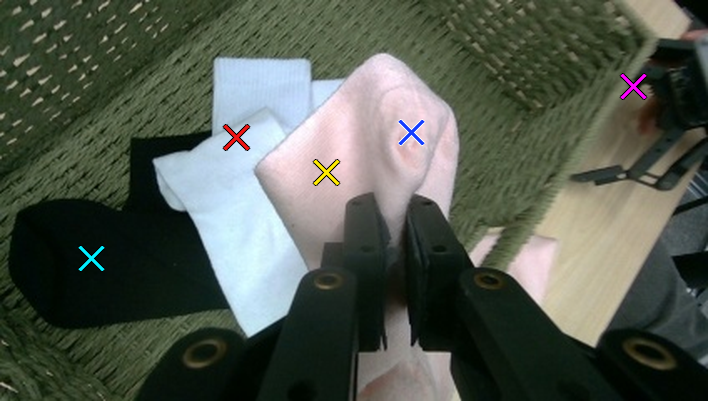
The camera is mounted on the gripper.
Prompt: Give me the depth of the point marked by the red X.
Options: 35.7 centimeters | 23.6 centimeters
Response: 23.6 centimeters

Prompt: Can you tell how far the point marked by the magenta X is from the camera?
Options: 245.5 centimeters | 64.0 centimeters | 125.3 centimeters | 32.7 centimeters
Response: 32.7 centimeters

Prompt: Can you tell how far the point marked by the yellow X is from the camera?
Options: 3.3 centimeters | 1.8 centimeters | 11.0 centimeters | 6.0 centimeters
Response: 11.0 centimeters

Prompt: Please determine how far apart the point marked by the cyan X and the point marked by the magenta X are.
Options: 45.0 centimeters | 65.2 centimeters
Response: 45.0 centimeters

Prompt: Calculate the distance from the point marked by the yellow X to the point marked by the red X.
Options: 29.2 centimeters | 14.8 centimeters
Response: 14.8 centimeters

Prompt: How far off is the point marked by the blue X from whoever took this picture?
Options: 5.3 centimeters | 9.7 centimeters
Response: 9.7 centimeters

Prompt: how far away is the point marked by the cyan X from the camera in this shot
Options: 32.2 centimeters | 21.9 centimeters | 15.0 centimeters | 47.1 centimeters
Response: 21.9 centimeters

